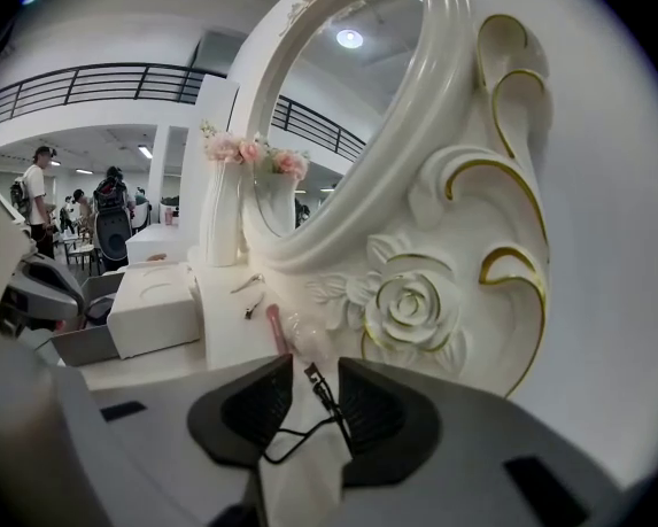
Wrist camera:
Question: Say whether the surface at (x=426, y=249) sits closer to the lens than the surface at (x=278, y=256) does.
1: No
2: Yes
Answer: 2: Yes

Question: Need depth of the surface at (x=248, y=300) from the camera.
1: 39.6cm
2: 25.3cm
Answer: 2: 25.3cm

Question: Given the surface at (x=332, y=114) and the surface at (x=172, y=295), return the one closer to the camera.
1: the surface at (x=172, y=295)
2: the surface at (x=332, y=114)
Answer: 1: the surface at (x=172, y=295)

